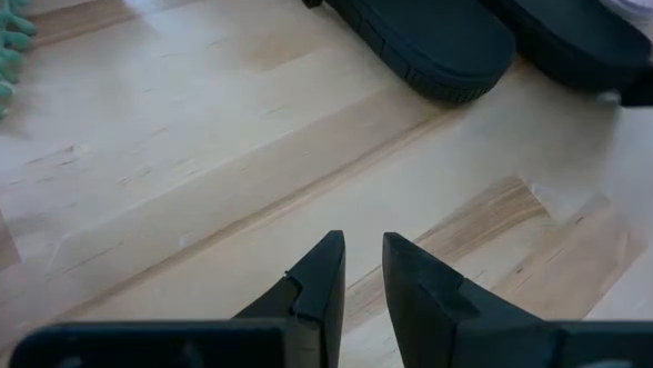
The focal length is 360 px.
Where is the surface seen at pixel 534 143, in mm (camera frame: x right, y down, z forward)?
(138, -27, 234)

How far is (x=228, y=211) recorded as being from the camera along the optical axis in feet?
0.594

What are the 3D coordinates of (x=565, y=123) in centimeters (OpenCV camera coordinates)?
(16.7, -4.2, 24.6)

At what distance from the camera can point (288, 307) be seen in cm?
6.2

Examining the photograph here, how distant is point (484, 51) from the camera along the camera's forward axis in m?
0.222

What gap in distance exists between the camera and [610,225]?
0.731 feet

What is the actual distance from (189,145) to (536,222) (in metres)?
0.205

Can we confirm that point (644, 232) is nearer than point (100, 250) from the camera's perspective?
No

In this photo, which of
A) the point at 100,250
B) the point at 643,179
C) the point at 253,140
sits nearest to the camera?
the point at 100,250

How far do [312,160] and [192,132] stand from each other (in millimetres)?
66

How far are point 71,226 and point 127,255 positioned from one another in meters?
0.029

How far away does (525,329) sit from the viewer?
0.040 m

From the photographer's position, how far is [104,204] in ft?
0.562

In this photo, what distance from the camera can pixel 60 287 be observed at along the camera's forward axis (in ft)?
0.512

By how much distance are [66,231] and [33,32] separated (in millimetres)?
115

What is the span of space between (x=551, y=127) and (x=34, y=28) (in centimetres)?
31.9

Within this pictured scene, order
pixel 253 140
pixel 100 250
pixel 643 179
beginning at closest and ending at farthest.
pixel 100 250, pixel 253 140, pixel 643 179

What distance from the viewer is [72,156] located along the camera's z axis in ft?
0.579

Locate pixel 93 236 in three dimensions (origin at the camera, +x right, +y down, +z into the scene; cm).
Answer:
(-10.7, 2.4, 16.5)

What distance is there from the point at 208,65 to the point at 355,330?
16.6cm

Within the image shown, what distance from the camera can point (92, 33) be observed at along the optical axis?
0.202m

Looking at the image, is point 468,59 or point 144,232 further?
point 468,59
